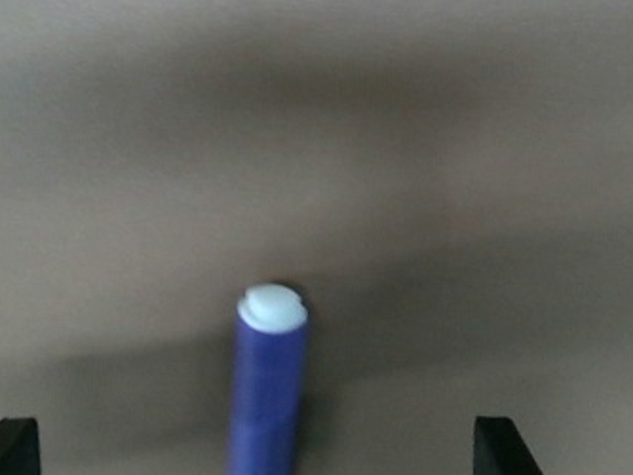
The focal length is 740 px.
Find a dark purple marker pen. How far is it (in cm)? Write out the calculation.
Position in the image: (259, 453)
Opposite edges: (229, 442), (295, 447)
Span in pixels = sqrt((295 - 229)^2 + (447 - 442)^2) = 66 px
Real span: about 1.6 cm
Depth = focal length * real span / span in pixels = 740 * 1.6 / 66 = 17.9 cm
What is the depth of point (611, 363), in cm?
17.4
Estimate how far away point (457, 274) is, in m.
0.17
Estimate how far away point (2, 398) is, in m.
0.18
